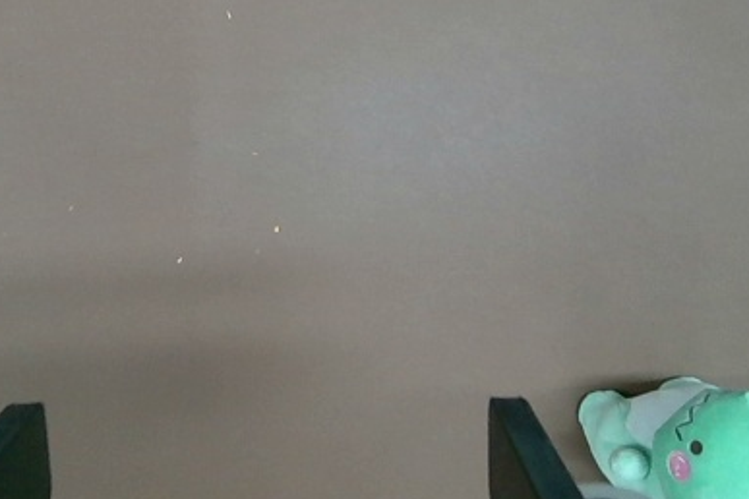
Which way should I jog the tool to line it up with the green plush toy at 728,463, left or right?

right

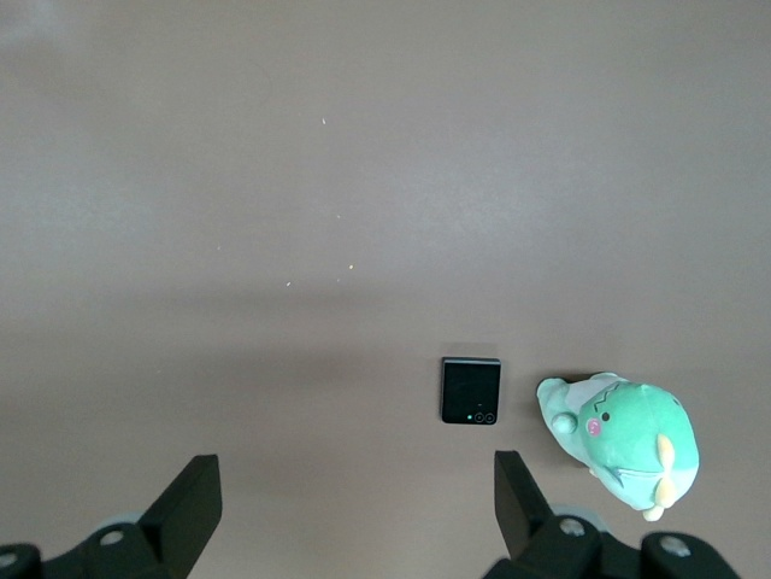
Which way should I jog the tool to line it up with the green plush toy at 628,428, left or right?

right

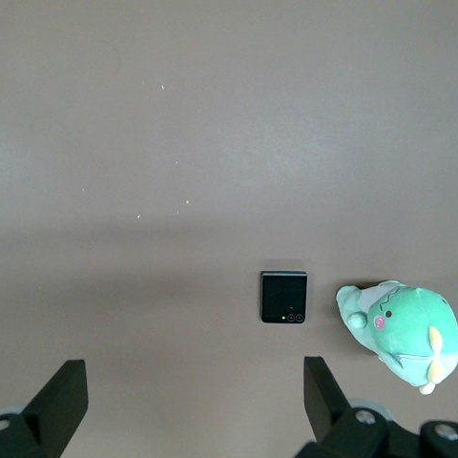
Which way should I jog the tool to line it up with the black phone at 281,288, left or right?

right

